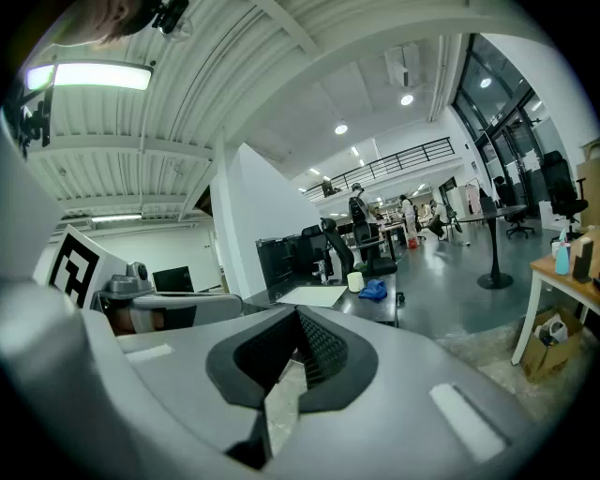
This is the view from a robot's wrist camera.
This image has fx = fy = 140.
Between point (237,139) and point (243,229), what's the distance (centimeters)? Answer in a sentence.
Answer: Going straight from point (237,139) to point (243,229) covers 115.9 centimeters.
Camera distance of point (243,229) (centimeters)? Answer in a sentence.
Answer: Along the camera's viewing axis, point (243,229) is 154.5 centimeters out.
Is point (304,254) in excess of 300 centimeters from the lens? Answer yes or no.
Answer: No.
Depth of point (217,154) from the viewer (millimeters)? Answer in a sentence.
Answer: The distance between the lens and point (217,154) is 1567 millimeters.
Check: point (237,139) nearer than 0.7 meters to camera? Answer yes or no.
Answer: No.
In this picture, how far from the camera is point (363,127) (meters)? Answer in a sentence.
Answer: The camera is separated from point (363,127) by 4.850 meters.
